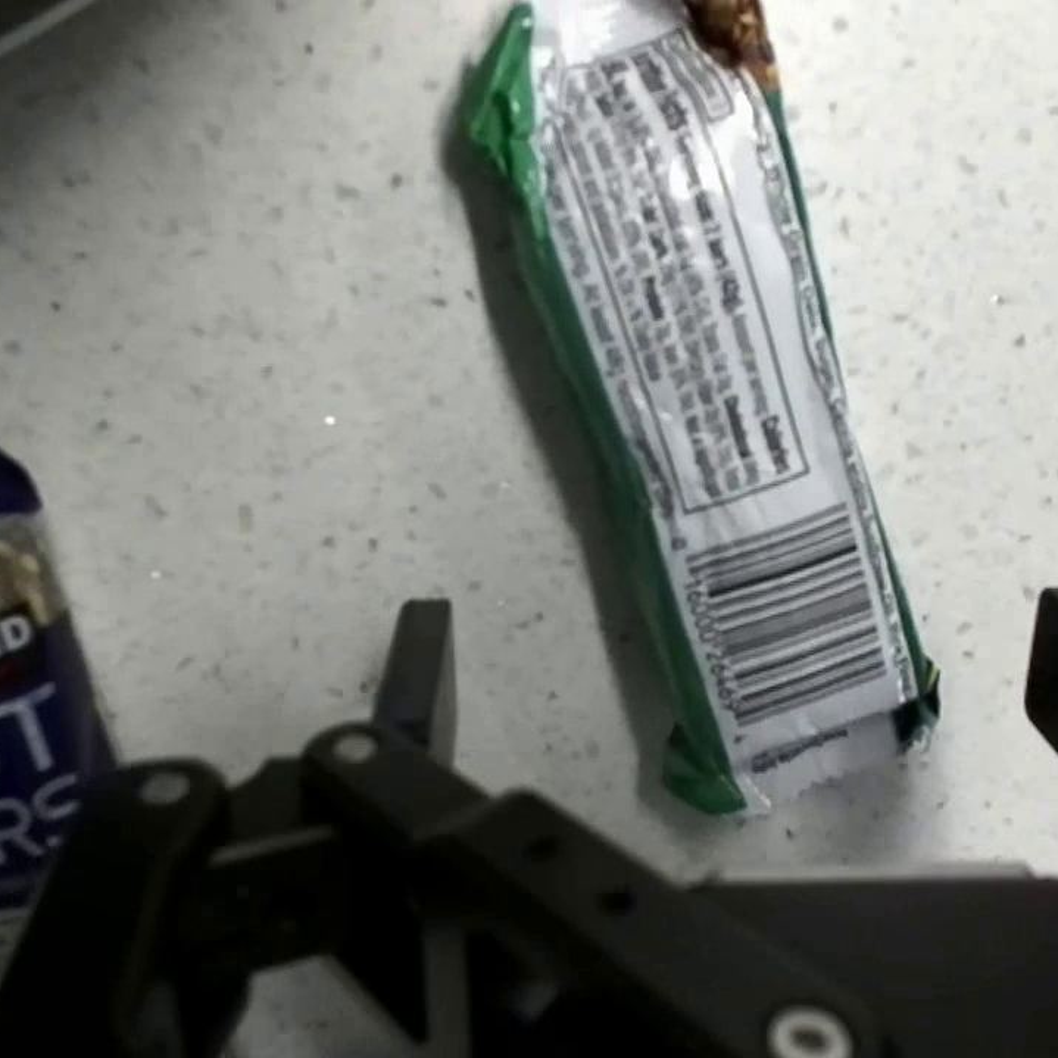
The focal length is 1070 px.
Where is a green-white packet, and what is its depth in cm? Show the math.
Pixel: (626, 125)
Edges: (582, 422), (835, 353)
Size in the image = √((835 - 582)² + (422 - 353)²) = 262 px
True size ≈ 3.7 cm
Depth = focal length · true size / size in the image = 1070 · 3.7 / 262 = 15.1 cm
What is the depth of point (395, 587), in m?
0.179
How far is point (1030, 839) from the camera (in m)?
0.214
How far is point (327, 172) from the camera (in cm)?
15.8
